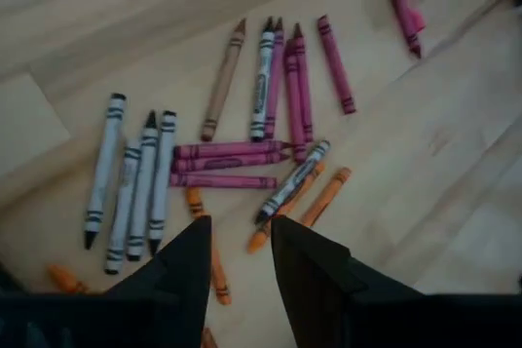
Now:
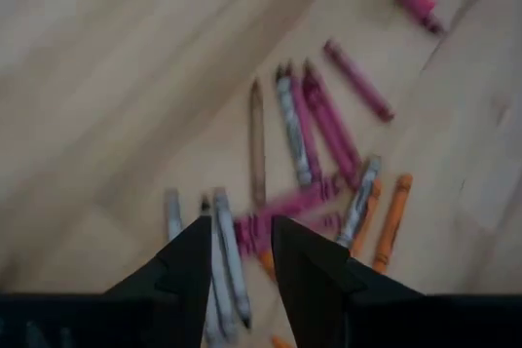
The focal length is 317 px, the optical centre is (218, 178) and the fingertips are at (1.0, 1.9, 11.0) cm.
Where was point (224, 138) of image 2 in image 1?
[192, 63]
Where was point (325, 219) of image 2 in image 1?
[262, 180]
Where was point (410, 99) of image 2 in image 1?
[374, 103]
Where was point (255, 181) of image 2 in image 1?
[209, 116]
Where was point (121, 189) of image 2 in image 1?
[64, 70]
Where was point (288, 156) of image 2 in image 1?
[249, 105]
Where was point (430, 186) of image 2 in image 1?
[362, 187]
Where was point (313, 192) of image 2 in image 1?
[260, 150]
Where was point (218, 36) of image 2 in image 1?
out of view
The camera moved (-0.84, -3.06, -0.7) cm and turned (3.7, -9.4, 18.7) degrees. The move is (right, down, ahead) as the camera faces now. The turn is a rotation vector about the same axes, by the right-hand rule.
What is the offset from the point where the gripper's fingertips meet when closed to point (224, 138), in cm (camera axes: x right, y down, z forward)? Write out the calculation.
Match in image 1: (192, 63)
Lens distortion: small
Corrected for the turn = (192, 63) rotated by (-3.7, 9.4, -18.7) degrees = (212, 92)
Disparity in y = 92 − 138 = -46 px
Pixels from centre = 92 − 178 = -86 px
Depth = (focal length × move down − pixels from centre × move ahead) / disparity = (317 × (-3.06) − (-86) × (-0.7)) / (-46) = (-970.02 − 60.2) / (-46) = -1030.22 / (-46) = 22.4 cm
Right of the camera = (x − centre x) × depth / focal length = (224 − 218) × 22.4 / 317 = 0.4 cm
Down from the camera = (y − centre y) × depth / focal length = (138 − 178) × 22.4 / 317 = -2.8 cm
Offset = (right, down, depth) − fingertips = (0.4, -2.8, 22.4) − (1.0, 1.9, 11.0) = (-0.6, -4.7, 11.4) cm
Between the fingers? no
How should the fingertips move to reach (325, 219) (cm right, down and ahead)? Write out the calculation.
Match in image 1: (262, 180)
Lens distortion: small
Corrected for the turn = (262, 180) rotated by (-3.7, 9.4, -18.7) degrees = (318, 177)
Disparity in y = 177 − 219 = -42 px
Pixels from centre = 177 − 178 = -1 px
Depth = (focal length × move down − pixels from centre × move ahead) / disparity = (317 × (-3.06) − (-1) × (-0.7)) / (-42) = (-970.02 − 0.7) / (-42) = -970.72 / (-42) = 23.1 cm
Right of the camera = (x − centre x) × depth / focal length = (325 − 218) × 23.1 / 317 = 7.8 cm
Down from the camera = (y − centre y) × depth / focal length = (219 − 178) × 23.1 / 317 = 3.0 cm
Offset = (right, down, depth) − fingertips = (7.8, 3.0, 23.1) − (1.0, 1.9, 11.0) = (6.8, 1.1, 12.1) cm
Between the fingers? no
